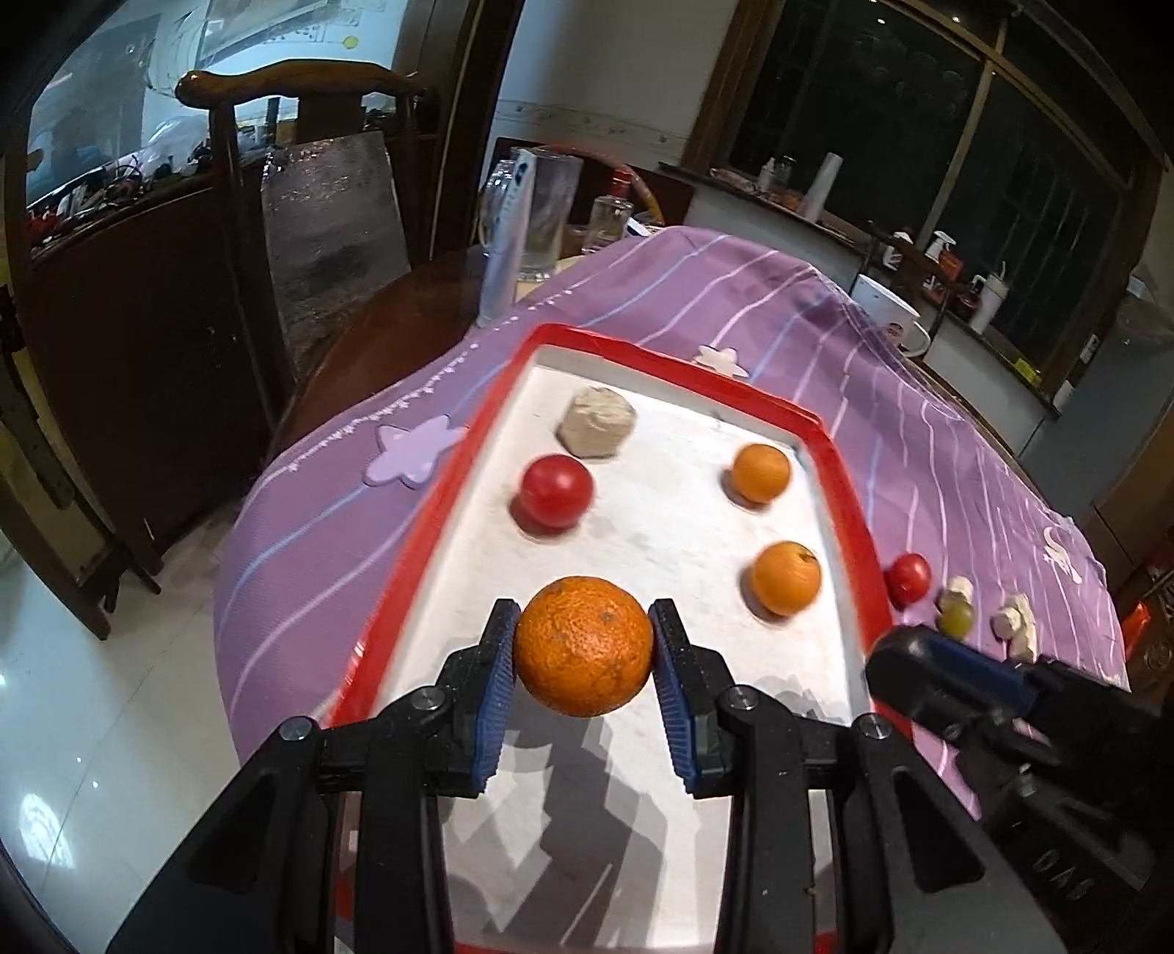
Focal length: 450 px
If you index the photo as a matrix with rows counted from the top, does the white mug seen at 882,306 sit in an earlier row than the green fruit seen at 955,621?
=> yes
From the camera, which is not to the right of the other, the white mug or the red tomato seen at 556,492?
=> the red tomato
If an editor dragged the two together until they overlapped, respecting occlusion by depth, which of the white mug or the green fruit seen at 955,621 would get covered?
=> the white mug
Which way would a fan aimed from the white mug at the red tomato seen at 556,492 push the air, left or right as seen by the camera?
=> left
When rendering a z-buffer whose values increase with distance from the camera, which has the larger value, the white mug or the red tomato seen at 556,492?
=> the white mug
